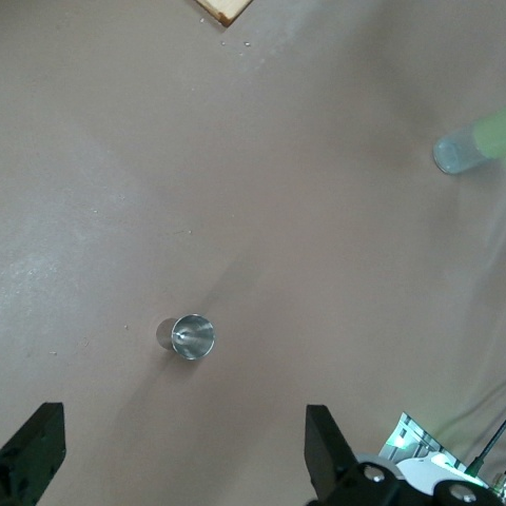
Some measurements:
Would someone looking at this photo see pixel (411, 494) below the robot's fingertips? Yes.
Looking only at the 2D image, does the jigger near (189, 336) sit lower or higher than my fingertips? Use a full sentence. In the 2D image, the jigger near (189, 336) appears higher than the fingertips.
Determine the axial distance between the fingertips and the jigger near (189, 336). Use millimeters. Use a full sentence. The fingertips would come level with the jigger near (189, 336) after a forward move of 284 mm.
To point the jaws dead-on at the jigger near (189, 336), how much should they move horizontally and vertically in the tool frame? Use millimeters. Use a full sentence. Aligning the claw with the jigger near (189, 336) in gripper coordinates takes 16 mm to the left and 50 mm down.
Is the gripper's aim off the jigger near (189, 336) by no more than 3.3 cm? no
